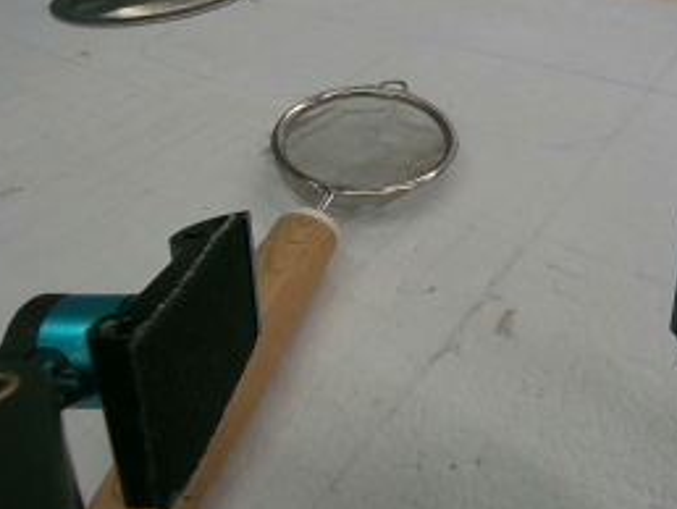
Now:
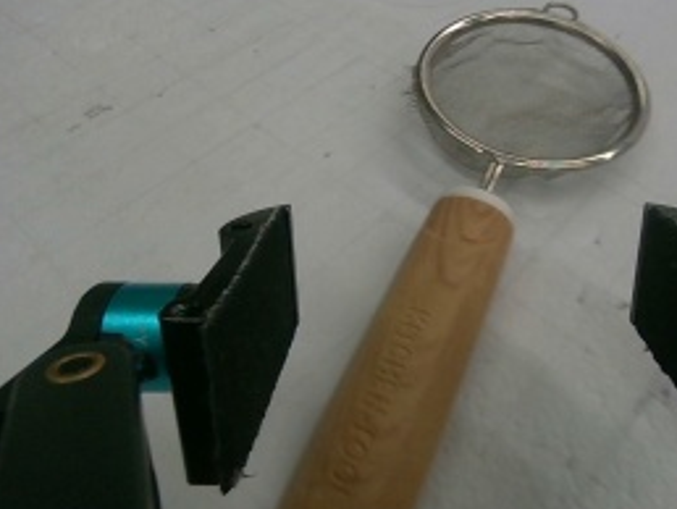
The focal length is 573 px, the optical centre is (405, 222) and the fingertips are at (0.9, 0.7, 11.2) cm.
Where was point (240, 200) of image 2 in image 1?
[128, 246]
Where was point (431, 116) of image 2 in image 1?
[283, 166]
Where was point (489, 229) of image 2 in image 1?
[311, 234]
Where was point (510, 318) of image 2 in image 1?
[339, 308]
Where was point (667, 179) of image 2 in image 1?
[477, 200]
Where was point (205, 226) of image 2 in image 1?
[97, 268]
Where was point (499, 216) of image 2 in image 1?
[321, 225]
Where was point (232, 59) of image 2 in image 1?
[131, 145]
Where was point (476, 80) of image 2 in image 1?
[329, 142]
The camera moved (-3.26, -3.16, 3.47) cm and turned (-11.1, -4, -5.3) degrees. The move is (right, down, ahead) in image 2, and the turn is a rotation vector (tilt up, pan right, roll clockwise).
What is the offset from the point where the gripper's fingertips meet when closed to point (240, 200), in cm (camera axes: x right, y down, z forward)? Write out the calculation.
Same point in image 1: (128, 246)
Lens distortion: small
Corrected for the turn = (128, 246) rotated by (11.1, 4, 5.3) degrees = (176, 112)
Disparity in y = 112 - 200 = -88 px
Pixels from centre = 112 - 222 = -110 px
Depth = (focal length × move down - pixels from centre × move ahead) / disparity = (573 × (-3.16) - (-110) × 3.47) / (-88) = (-1810.68 - (-381.7)) / (-88) = -1428.98 / (-88) = 16.2 cm
Right of the camera = (x - centre x) × depth / focal length = (240 - 405) × 16.2 / 573 = -4.7 cm
Down from the camera = (y - centre y) × depth / focal length = (200 - 222) × 16.2 / 573 = -0.6 cm
Offset = (right, down, depth) - fingertips = (-4.7, -0.6, 16.2) - (0.9, 0.7, 11.2) = (-5.6, -1.3, 5.0) cm
Between the fingers? no
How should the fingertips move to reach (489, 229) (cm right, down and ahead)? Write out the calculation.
Same point in image 1: (311, 234)
Lens distortion: small
Corrected for the turn = (311, 234) rotated by (11.1, 4, 5.3) degrees = (355, 115)
Disparity in x = 355 - 489 = -134 px
Pixels from centre = 355 - 405 = -50 px
Depth = (focal length × move right - pixels from centre × move ahead) / disparity = (573 × (-3.26) - (-50) × 3.47) / (-134) = (-1867.98 - (-173.5)) / (-134) = -1694.48 / (-134) = 12.6 cm
Right of the camera = (x - centre x) × depth / focal length = (489 - 405) × 12.6 / 573 = 1.8 cm
Down from the camera = (y - centre y) × depth / focal length = (229 - 222) × 12.6 / 573 = 0.2 cm
Offset = (right, down, depth) - fingertips = (1.8, 0.2, 12.6) - (0.9, 0.7, 11.2) = (0.9, -0.5, 1.4) cm
Between the fingers? no
